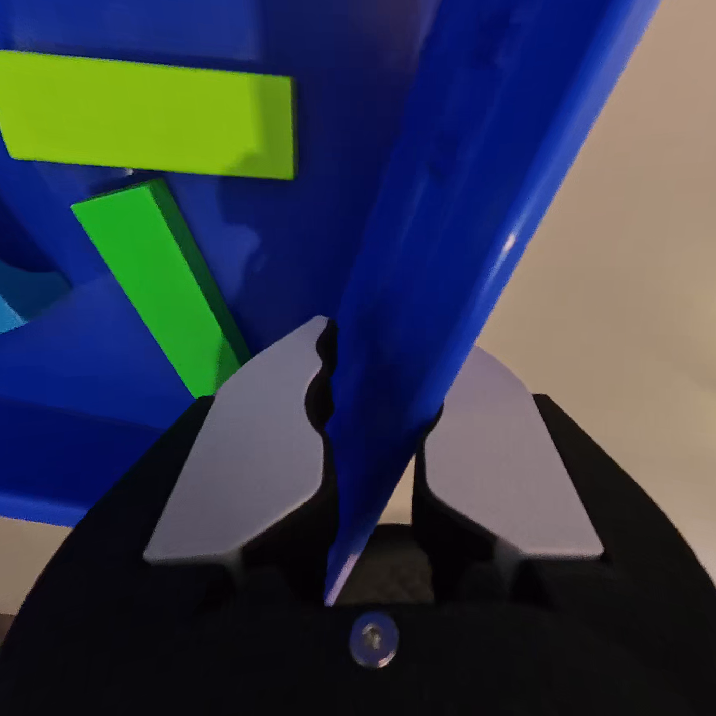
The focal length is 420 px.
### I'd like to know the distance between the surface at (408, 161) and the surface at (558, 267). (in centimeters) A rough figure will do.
About 9 centimeters

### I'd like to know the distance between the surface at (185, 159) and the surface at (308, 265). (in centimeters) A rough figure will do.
About 5 centimeters

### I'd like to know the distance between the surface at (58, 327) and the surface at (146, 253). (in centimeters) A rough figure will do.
About 7 centimeters

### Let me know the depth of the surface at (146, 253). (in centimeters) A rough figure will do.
About 15 centimeters

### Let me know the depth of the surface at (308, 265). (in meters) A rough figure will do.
About 0.17 meters

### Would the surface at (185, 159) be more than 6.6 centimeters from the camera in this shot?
Yes

